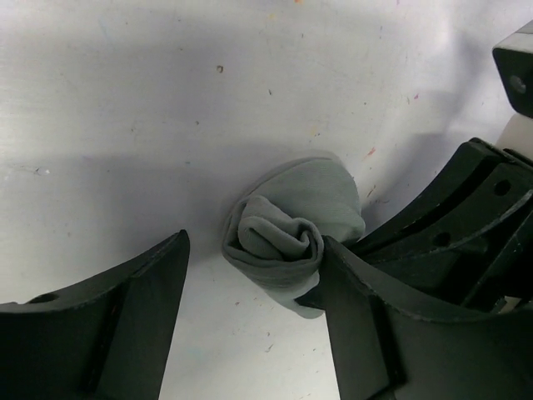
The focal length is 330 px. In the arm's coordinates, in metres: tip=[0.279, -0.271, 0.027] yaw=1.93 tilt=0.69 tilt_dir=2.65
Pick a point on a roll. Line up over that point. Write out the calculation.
Roll: at (291, 237)
Spot straight below the gripper: (252, 240)
Gap right in the picture: about 0.013 m
Gap up in the picture: about 0.004 m
Picture right, in the arm's axes = (cos(yaw), sin(yaw)) = (cos(1.93), sin(1.93)) = (-0.352, 0.936)
Picture up, in the arm's axes = (-sin(yaw), cos(yaw)) = (-0.936, -0.352)
Move = gap right * picture right + gap up * picture up = 0.013 * (-0.352, 0.936) + 0.004 * (-0.936, -0.352) = (-0.008, 0.011) m
Goal = tip + move = (0.279, -0.271) + (-0.008, 0.011) = (0.271, -0.260) m
Distance to move = sqrt((-0.008)^2 + 0.011^2) = 0.014 m
Lined up already (within 0.02 m)? 0.014 < 0.02, so yes
